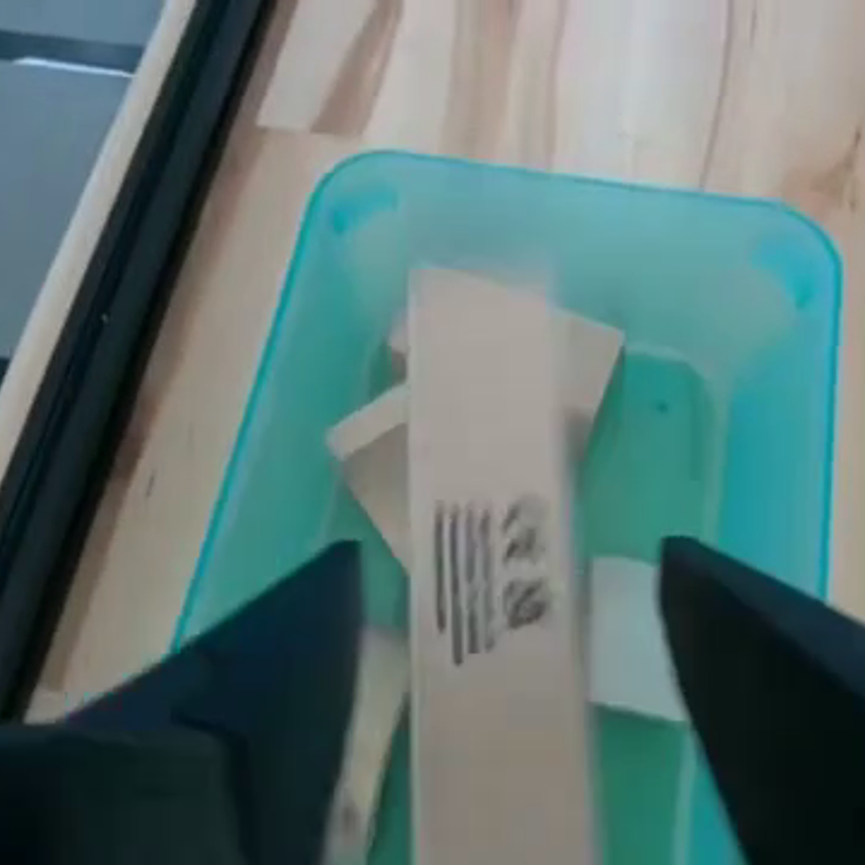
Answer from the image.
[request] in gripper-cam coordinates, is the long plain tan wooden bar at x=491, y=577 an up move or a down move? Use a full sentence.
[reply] In image space, the end effector points at the long plain tan wooden bar at x=491, y=577 after moving down.
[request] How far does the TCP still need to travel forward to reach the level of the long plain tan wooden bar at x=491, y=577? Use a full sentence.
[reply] The fingertips would draw level with the long plain tan wooden bar at x=491, y=577 after a forward move of 75 millimeters.
